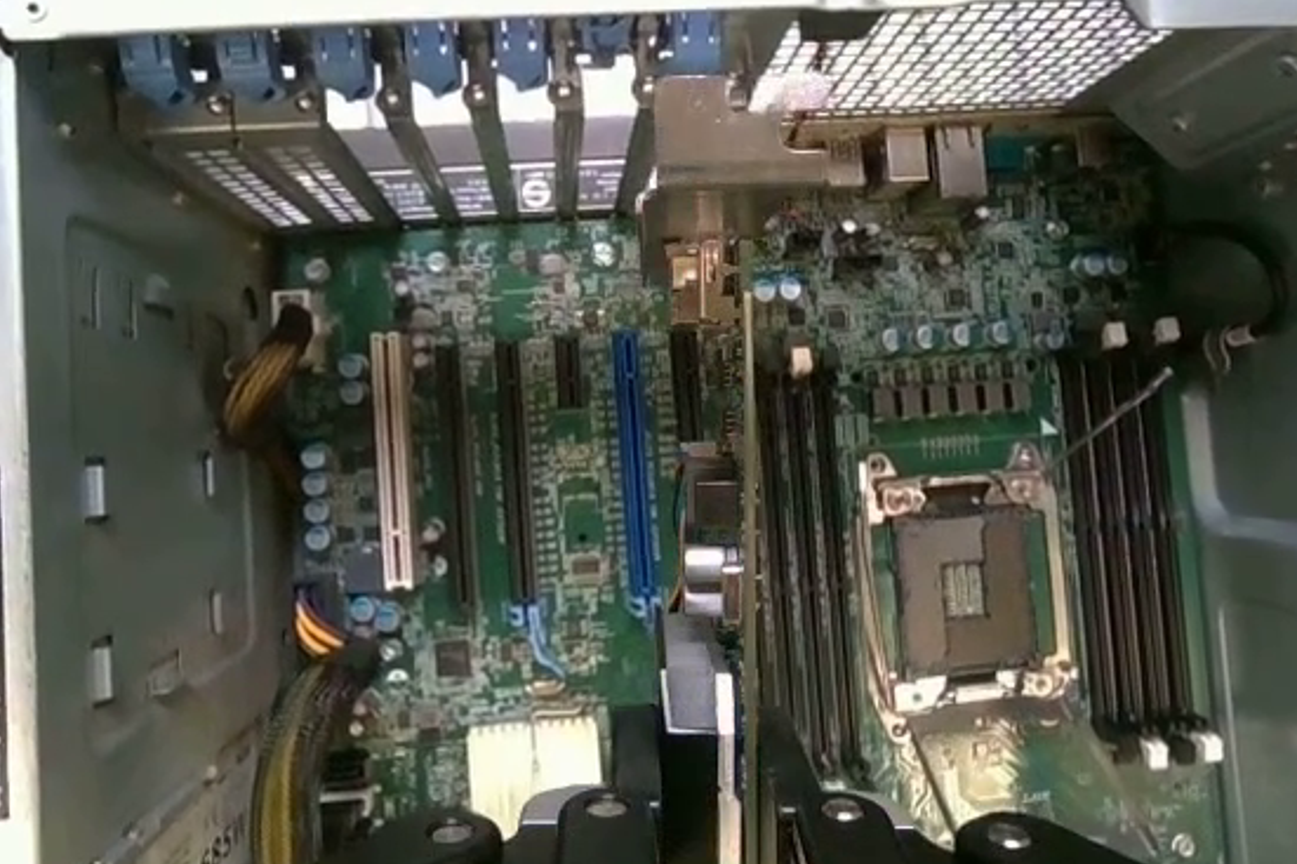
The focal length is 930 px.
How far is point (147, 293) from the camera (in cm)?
23.0
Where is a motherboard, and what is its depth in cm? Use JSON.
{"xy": [514, 420], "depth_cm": 31.5}
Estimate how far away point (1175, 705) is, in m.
0.33
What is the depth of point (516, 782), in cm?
31.0
